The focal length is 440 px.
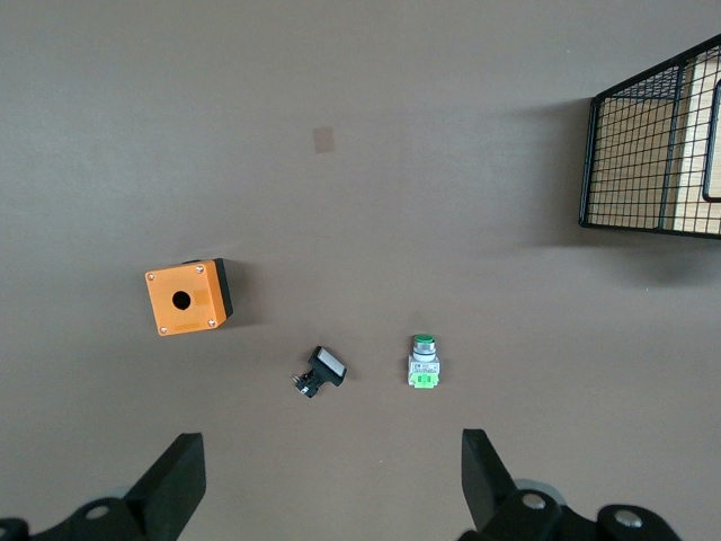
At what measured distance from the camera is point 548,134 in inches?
20.96

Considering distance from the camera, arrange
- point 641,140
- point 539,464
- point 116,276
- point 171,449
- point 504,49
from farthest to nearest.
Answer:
point 539,464
point 116,276
point 504,49
point 641,140
point 171,449

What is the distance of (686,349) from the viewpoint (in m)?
0.576

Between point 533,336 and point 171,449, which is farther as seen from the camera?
point 533,336

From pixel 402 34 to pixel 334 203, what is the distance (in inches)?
8.47

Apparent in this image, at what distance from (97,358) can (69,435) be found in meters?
0.122

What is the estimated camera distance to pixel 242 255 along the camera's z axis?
0.557 meters

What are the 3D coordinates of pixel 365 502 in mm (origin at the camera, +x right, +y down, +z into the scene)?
(2, 321, 615)

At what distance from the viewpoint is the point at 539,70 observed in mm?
520

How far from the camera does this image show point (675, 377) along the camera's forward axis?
0.582 meters

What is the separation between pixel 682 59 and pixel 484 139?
0.667 ft

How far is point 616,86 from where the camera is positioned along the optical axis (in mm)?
486

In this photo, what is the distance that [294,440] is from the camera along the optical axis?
59.9 cm

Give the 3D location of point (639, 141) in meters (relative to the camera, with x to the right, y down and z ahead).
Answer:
(0.308, -0.150, 0.484)

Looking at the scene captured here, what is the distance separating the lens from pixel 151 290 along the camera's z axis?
0.498 m

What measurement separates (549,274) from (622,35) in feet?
0.969

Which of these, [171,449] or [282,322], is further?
[282,322]

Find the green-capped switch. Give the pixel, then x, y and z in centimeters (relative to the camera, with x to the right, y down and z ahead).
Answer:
[423, 362], at (7.5, 11.0, 55.3)
